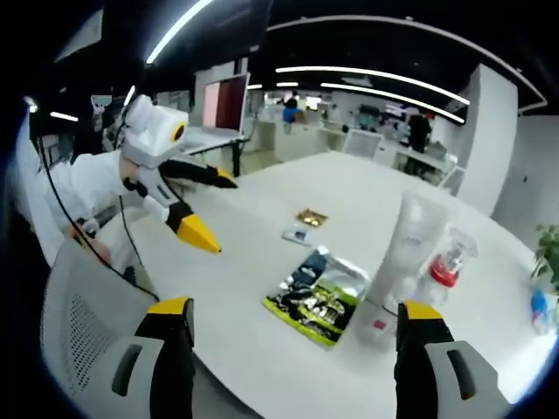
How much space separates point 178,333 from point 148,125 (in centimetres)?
20.0

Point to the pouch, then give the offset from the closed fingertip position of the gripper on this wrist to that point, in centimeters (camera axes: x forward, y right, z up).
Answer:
(319, 292), offset (13.6, 3.2, -6.0)

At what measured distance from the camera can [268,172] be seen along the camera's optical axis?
681 millimetres

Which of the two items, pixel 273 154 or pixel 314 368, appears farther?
pixel 273 154

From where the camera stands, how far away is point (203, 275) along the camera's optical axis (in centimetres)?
27.3

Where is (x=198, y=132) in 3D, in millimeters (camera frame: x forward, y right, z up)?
(747, -448, 415)

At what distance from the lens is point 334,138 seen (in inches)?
98.56

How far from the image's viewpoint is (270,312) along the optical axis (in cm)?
23.3

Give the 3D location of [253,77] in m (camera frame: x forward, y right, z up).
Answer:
(3.893, -1.017, 3.829)

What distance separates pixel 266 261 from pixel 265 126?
3.351 m

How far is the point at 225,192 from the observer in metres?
0.524

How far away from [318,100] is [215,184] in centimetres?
510.6

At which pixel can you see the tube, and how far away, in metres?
[403,253], 0.167 metres

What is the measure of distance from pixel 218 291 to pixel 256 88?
541.3 centimetres

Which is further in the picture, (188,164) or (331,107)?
(331,107)

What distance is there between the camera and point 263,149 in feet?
11.254

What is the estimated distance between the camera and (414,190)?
0.703 m

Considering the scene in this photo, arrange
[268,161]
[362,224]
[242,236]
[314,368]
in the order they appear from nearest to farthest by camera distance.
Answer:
[314,368]
[242,236]
[362,224]
[268,161]

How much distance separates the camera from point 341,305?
244 mm
